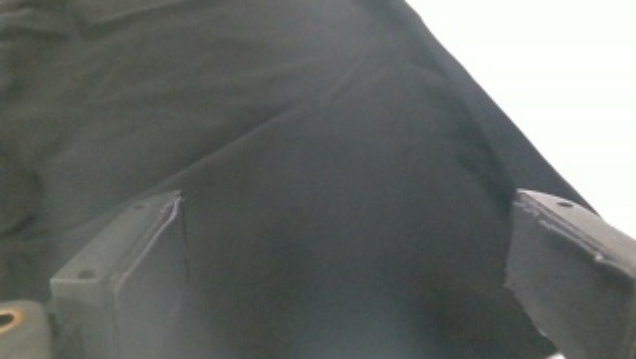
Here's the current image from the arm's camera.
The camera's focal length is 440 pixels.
Q: Range to the point at (420, 105) (millimeters)? Roughly is fine. Tell me briefly.
A: 196 millimetres, roughly.
Q: For this photo, is the point at (560, 313) or the point at (398, 127) closer to the camera? Tell me briefly.
A: Looks like the point at (560, 313).
Q: Out of the point at (596, 283) and the point at (255, 79), which is closer in? Tell me briefly.
A: The point at (596, 283), I think.
Q: From this vantage point, how far off is the point at (514, 91) (millimeters)? Roughly is fine. Tell me briefly.
A: Roughly 191 millimetres.
Q: From this vantage point, how far off is the point at (271, 183) (millimeters)? Roughly is fine. Tell me briefly.
A: Close to 190 millimetres.
